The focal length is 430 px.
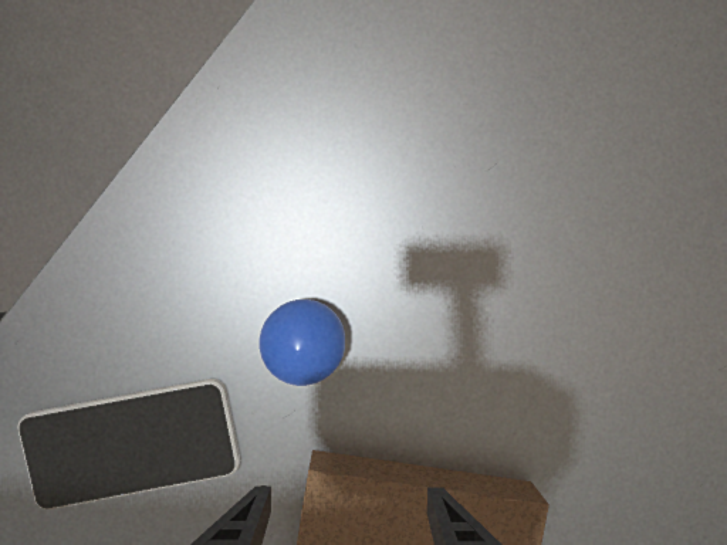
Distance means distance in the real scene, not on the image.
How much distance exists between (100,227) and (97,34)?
851mm

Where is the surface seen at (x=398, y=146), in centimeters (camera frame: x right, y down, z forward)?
(2.5, -9.0, 30.6)

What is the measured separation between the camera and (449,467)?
320 millimetres

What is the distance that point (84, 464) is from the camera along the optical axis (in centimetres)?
30.4

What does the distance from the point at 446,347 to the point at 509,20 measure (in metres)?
0.239

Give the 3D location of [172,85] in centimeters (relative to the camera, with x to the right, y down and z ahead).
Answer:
(-40.9, -40.0, 91.3)

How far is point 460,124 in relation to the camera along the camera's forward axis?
0.306 meters

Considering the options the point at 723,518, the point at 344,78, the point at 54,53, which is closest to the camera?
the point at 344,78

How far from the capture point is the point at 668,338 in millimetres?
320

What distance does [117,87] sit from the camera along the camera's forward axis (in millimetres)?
910

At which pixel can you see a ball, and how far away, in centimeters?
(301,342), 25.5 centimeters

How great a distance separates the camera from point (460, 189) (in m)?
0.309

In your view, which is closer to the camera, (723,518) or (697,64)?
(697,64)

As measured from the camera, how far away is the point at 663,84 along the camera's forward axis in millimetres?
309

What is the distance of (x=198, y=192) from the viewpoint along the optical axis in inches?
11.97

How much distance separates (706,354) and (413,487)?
0.242 m

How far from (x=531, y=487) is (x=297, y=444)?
175mm

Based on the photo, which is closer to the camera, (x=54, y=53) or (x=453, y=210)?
(x=453, y=210)

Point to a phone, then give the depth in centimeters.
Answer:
(129, 443), 30.4 centimeters
